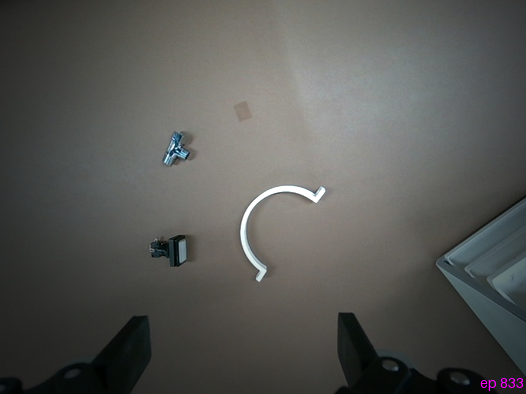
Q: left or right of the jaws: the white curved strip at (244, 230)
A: Left
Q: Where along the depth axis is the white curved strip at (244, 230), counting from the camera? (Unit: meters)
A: 0.553 m
